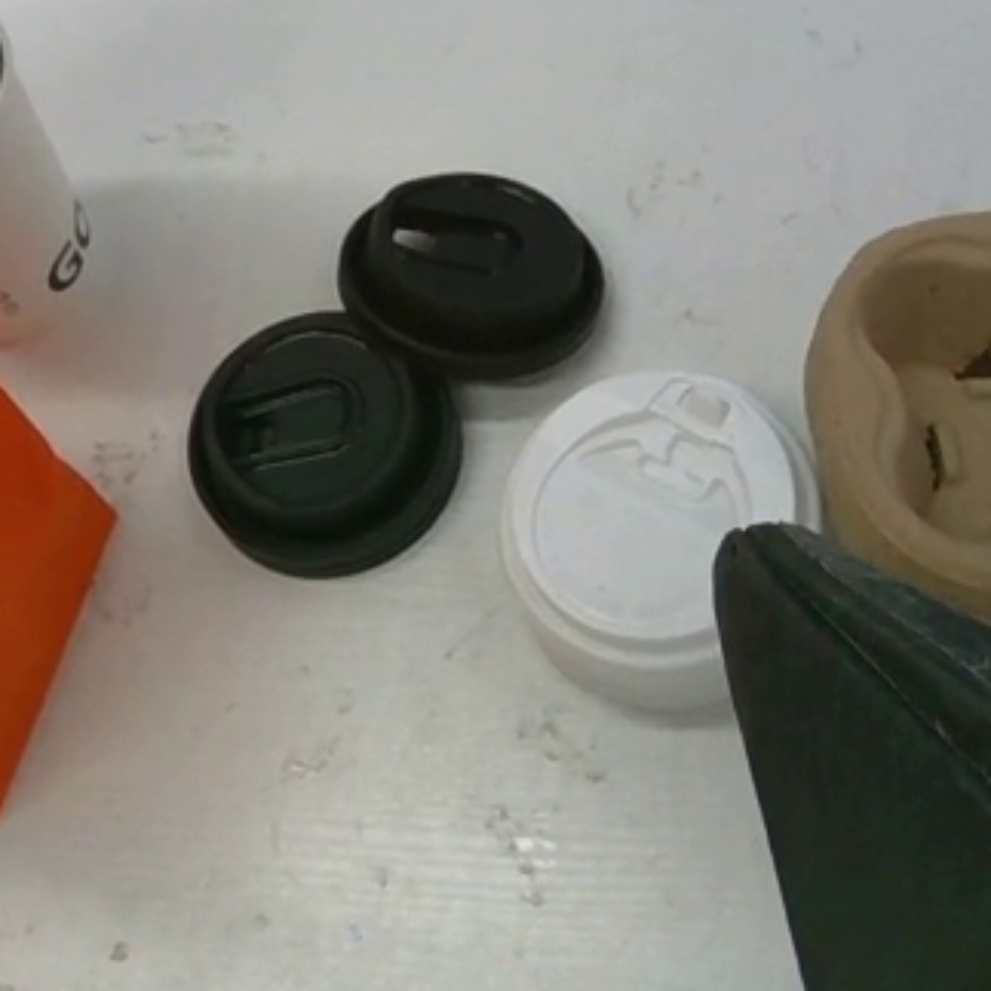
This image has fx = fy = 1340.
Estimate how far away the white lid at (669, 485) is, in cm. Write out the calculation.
True span ≈ 9.2 cm
Endpoints: (569, 674), (725, 382)
Span in the image = √((725 - 569)² + (674 - 382)²) = 331 px
Distance = focal length · true span / span in the image = 1340 · 9.2 / 331 = 37.2 cm
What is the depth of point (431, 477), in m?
0.425
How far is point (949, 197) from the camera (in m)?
0.448
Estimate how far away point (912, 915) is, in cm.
9.9
